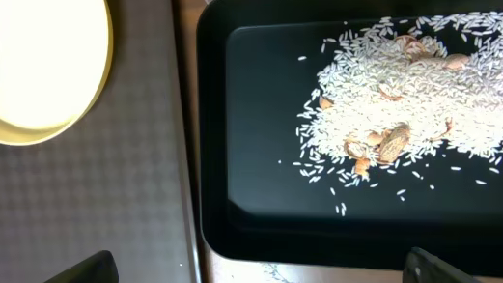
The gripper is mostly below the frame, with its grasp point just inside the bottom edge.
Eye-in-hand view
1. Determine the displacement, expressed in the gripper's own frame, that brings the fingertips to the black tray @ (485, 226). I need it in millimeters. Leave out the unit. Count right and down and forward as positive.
[174, 70, 122]
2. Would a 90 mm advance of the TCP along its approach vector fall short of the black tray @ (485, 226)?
Yes.
